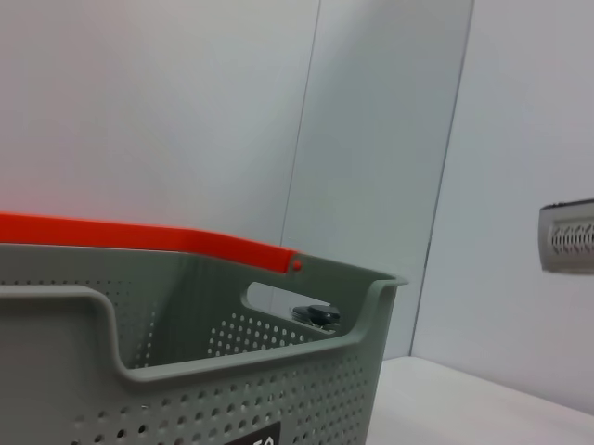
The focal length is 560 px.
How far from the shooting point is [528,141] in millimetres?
899

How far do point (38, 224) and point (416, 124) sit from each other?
1.985ft

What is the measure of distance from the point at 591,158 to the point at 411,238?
289 millimetres

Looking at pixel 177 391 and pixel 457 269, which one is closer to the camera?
pixel 177 391

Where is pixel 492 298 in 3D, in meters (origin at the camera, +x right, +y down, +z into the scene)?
(0.329, 0.119, 0.930)

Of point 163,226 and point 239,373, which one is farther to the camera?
point 163,226

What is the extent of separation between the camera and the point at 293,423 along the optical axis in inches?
12.97

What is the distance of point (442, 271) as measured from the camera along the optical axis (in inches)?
38.52

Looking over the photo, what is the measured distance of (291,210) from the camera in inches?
27.87

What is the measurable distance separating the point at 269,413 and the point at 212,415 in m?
0.044

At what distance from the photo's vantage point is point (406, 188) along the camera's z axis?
0.899 metres

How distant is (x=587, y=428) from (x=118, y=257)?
65.8 centimetres

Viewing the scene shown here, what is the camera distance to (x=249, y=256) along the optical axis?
0.545 m

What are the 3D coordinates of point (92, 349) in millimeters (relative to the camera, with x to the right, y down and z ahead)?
(-77, 48, 221)

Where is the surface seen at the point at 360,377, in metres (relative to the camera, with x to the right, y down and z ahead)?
(0.048, 0.105, 0.392)

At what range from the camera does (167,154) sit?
1.829 ft

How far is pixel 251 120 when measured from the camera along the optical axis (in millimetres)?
630

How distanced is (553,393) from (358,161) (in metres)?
0.473

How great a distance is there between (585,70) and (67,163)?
752 millimetres

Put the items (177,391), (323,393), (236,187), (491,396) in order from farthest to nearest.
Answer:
(491,396) → (236,187) → (323,393) → (177,391)

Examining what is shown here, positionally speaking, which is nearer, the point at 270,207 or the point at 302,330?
the point at 302,330

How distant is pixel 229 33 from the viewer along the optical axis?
587 millimetres

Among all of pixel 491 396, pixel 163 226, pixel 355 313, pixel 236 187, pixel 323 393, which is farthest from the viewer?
pixel 491 396
